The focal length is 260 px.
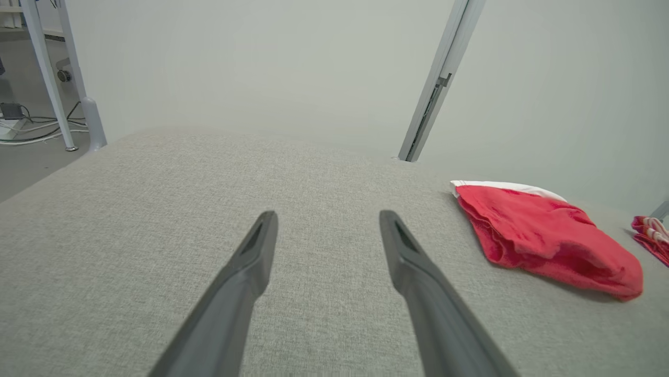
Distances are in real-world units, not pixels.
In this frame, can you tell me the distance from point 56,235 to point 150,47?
71.1 cm

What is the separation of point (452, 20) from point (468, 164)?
16.59 inches

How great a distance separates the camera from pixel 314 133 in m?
0.800

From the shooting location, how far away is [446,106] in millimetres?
742

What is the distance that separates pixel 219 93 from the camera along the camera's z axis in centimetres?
74.5

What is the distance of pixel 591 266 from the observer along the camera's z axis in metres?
0.235

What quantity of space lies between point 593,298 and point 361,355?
260 millimetres

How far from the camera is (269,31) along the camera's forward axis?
2.142 ft

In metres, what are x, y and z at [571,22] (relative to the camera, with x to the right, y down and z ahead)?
(0.605, -0.455, 0.614)

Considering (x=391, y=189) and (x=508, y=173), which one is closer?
(x=391, y=189)

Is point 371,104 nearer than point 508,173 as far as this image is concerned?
Yes

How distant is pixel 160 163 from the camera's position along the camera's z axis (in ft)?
1.034

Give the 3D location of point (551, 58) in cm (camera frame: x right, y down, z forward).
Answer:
(58.4, -38.3, 66.1)

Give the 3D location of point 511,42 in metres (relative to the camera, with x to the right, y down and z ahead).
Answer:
(0.464, -0.413, 0.648)

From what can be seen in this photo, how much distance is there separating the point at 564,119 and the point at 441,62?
16.89 inches

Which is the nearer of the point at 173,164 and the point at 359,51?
the point at 173,164

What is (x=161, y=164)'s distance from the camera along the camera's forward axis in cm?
31.3

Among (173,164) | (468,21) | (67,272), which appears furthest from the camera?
(468,21)

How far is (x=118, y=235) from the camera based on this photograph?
0.689 ft

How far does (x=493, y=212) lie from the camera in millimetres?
293

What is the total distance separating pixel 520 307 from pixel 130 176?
41.9 cm

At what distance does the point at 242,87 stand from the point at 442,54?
22.11 inches

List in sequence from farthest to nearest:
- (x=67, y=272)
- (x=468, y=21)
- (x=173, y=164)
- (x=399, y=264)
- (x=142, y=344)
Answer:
(x=468, y=21) > (x=173, y=164) > (x=67, y=272) > (x=142, y=344) > (x=399, y=264)
